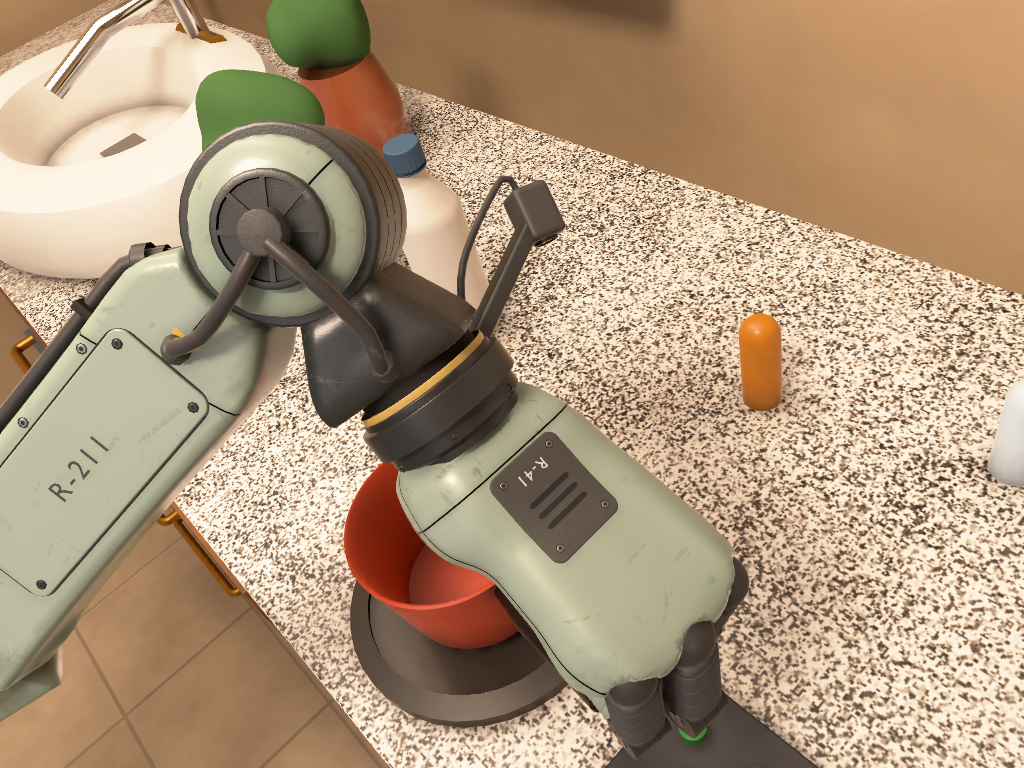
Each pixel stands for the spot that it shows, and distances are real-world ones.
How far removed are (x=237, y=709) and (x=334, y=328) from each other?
58.25 inches

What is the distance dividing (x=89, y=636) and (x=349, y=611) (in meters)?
1.43

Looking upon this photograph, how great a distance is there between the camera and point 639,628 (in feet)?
0.98

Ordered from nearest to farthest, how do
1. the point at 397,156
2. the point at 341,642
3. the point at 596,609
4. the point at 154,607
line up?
the point at 596,609 < the point at 341,642 < the point at 397,156 < the point at 154,607

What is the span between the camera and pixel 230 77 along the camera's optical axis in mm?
753

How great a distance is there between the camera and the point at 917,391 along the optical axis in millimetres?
620

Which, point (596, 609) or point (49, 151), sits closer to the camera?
point (596, 609)

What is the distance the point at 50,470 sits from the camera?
1.039 ft

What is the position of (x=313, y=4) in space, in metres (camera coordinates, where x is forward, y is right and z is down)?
(0.916, -0.218, -0.417)

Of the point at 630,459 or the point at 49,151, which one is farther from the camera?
the point at 49,151

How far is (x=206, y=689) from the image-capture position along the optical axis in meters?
1.60

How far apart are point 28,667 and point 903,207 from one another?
3.044ft

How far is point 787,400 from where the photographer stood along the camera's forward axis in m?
0.64

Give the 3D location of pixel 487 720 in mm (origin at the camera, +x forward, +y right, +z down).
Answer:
(522, -15, 211)

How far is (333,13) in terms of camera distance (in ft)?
3.01

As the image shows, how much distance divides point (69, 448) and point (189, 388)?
55 mm

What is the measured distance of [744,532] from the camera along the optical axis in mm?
576

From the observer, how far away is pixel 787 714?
1.604 ft

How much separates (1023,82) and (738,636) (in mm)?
585

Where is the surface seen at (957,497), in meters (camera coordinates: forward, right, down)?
(0.555, 0.297, 0.076)

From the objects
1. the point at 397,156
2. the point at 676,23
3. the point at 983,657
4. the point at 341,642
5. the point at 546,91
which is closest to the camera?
the point at 983,657

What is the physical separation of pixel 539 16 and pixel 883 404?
0.82 meters

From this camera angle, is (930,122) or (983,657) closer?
(983,657)
